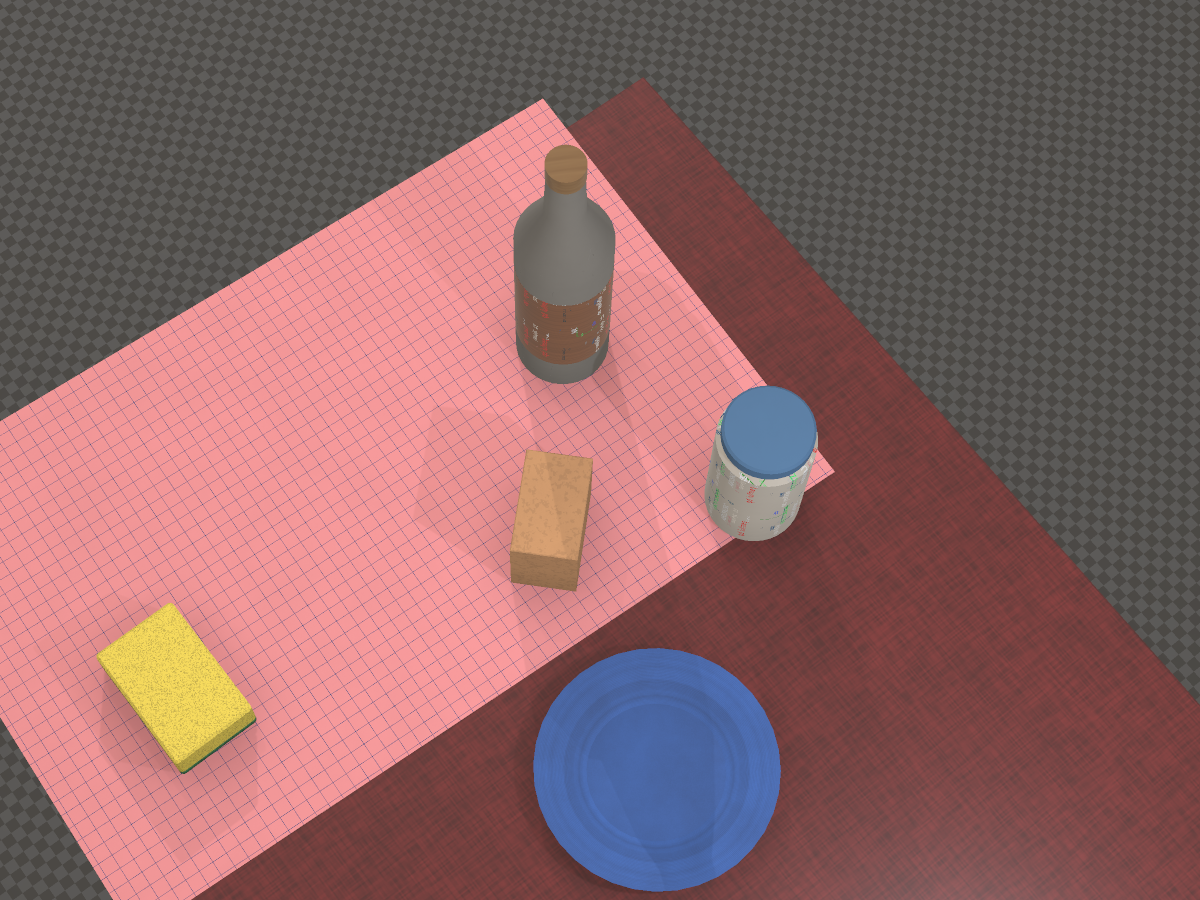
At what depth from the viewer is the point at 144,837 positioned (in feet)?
5.49

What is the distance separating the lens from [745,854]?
1.66 meters

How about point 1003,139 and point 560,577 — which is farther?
point 1003,139

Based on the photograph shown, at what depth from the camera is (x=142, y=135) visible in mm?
2602

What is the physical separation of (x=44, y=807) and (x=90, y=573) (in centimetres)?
65.2

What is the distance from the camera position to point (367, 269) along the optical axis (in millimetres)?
1849

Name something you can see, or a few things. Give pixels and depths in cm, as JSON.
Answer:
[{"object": "box", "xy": [551, 520], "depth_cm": 169.0}, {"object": "jar", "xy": [760, 463], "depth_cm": 163.5}]

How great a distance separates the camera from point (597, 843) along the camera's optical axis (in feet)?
5.47

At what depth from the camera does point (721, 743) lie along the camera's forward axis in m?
1.71

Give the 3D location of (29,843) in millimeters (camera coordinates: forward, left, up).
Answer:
(2299, 587, -405)

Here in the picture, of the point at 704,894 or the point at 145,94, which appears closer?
the point at 704,894

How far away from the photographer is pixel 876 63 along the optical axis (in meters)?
2.66

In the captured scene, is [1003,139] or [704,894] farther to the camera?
[1003,139]

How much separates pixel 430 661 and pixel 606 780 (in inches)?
6.50

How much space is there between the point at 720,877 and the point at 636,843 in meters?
0.07

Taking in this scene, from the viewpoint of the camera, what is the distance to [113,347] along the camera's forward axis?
2.50 meters

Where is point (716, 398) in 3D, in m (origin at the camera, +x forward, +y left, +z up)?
(1.815, -0.095, 0.042)

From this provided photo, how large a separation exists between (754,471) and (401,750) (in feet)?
1.14
